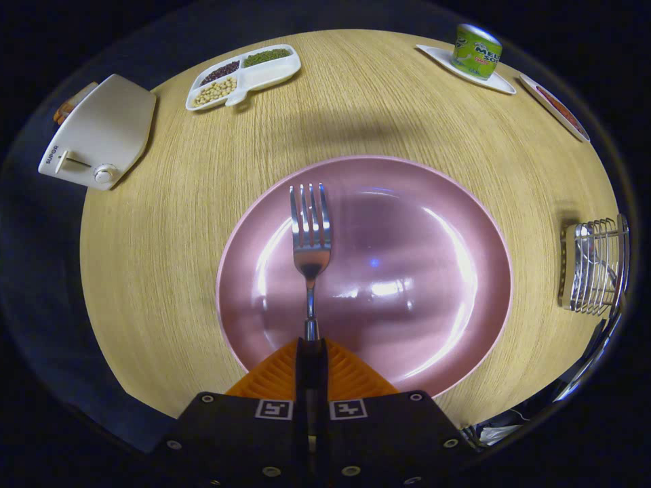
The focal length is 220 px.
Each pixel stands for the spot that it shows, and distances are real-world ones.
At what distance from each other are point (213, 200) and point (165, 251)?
0.263 ft

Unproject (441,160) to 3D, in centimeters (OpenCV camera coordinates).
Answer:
(9.8, -8.0, 15.6)

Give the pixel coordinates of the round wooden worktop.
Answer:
(171, 224)

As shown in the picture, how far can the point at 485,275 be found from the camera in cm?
12.7

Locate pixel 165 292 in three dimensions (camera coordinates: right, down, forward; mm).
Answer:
(-164, 56, 179)

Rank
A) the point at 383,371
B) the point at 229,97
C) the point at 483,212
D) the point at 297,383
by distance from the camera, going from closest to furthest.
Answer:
the point at 297,383 < the point at 483,212 < the point at 383,371 < the point at 229,97

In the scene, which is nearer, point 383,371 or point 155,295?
point 383,371

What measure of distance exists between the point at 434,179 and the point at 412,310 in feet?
0.342

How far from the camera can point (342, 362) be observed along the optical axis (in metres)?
0.102

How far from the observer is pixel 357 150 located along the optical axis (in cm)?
16.7

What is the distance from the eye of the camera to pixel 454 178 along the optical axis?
0.502 feet

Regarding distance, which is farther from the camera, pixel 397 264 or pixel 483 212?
pixel 397 264

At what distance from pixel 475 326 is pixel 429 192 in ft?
0.387

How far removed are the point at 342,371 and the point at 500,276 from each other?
0.411 ft

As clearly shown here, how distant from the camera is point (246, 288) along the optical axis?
14.9cm

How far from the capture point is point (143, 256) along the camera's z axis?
7.36 inches

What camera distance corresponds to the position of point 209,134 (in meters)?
0.190

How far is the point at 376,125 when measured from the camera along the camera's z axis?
0.167 m
